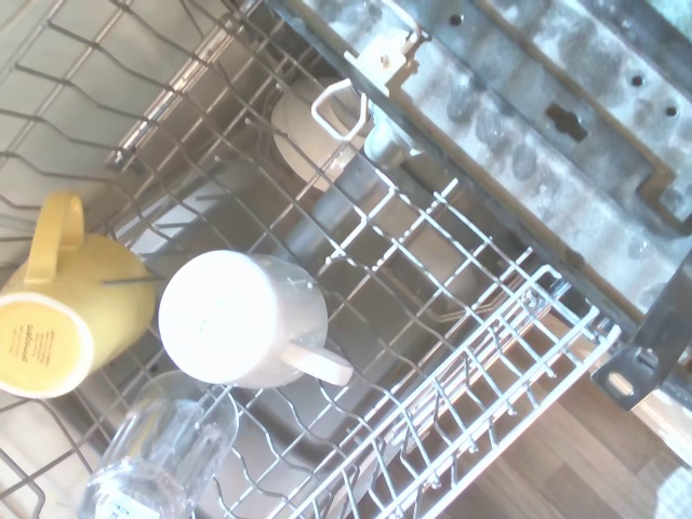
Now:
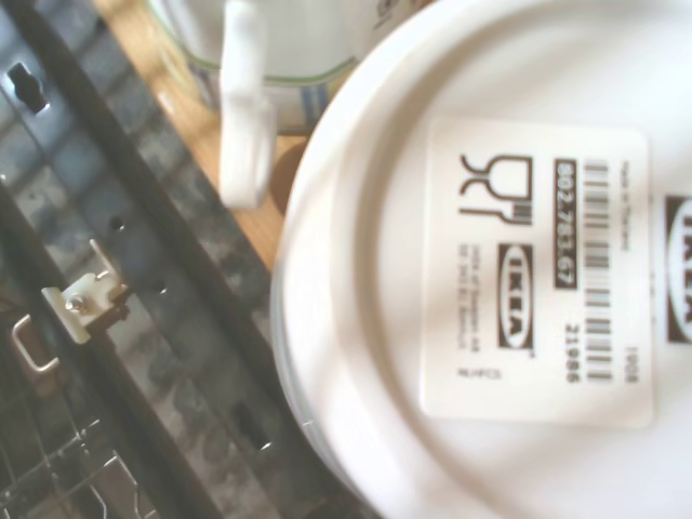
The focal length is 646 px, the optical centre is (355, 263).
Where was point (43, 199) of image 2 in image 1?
out of view
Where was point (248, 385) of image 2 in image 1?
[553, 89]
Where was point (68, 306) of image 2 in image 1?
[364, 68]
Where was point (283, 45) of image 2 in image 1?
out of view
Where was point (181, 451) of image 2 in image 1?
[491, 176]
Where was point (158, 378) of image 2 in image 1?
[457, 117]
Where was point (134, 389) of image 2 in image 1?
[437, 132]
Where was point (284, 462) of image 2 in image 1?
[603, 149]
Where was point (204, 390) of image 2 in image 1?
[511, 107]
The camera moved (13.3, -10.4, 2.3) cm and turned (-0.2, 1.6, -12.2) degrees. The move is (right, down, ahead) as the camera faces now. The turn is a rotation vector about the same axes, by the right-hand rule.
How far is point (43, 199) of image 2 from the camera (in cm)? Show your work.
In image 1: out of view, so can't triangulate
Depth ≈ 27.0 cm
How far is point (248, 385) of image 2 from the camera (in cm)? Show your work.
In image 1: (553, 89)
Lens distortion: small
Without the rotation = (553, 89) rotated by (0.2, -1.6, 12.2) degrees = (566, 132)
Shift in x = 566 - 248 = 318 px
Pixels from centre = 566 - 355 = 211 px
Depth = (focal length · move right - pixels from centre · move ahead) / shift = (646 · 13.3 - 211 · 2.3) / 318 = (8591.8 - 485.3) / 318 = 8106.5 / 318 = 25.5 cm
